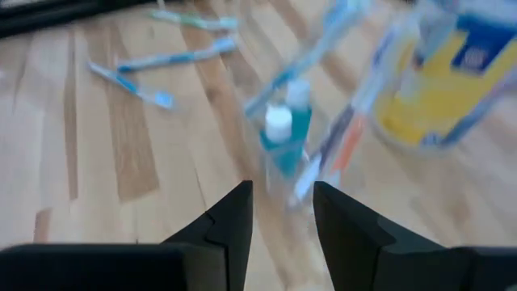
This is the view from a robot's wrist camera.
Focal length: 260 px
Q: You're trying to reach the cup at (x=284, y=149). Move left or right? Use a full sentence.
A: The cup at (x=284, y=149) lies to the gripper's right.
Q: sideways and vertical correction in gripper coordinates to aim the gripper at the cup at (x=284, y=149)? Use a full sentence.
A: Aligning the claw with the cup at (x=284, y=149) in the gripper frame takes 0.6 in right and 1.5 in down.
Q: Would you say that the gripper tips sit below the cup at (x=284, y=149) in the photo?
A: Yes.
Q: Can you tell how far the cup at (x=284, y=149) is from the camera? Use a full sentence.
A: The cup at (x=284, y=149) has a depth from the camera of 10.1 in.
